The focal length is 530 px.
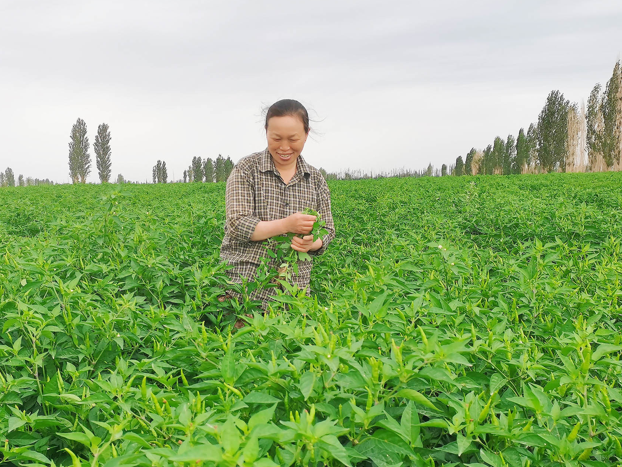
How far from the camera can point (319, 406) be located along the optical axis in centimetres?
139

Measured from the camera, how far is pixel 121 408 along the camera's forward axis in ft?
5.05

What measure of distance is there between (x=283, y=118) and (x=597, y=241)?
422cm

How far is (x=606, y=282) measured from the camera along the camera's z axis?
10.5 feet

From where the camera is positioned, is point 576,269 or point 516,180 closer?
point 576,269

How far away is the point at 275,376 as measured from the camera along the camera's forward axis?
1522mm

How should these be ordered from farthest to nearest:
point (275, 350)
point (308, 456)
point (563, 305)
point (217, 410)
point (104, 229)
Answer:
point (104, 229)
point (563, 305)
point (275, 350)
point (217, 410)
point (308, 456)

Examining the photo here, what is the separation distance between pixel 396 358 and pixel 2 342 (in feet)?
5.40

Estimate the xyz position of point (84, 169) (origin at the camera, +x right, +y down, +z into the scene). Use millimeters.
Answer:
(-26022, -7329, 60633)

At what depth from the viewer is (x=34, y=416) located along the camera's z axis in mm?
1525

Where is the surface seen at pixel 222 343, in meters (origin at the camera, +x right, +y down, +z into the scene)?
(-0.31, 0.39, 1.84)

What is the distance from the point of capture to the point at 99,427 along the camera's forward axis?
5.29ft

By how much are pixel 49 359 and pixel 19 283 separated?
2.08 feet

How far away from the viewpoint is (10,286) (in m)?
2.35

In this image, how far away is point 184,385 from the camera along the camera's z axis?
1.88m

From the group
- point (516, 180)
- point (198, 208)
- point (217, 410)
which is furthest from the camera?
point (516, 180)

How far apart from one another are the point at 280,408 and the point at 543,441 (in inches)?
28.2

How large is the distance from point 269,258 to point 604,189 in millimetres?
12824

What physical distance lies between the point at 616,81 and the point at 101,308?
174ft

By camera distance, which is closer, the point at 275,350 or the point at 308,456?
the point at 308,456

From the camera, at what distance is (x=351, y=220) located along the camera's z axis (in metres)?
8.49

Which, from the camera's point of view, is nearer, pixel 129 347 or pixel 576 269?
pixel 129 347

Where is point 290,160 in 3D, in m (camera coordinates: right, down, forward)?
(-0.15, -0.51, 3.75)
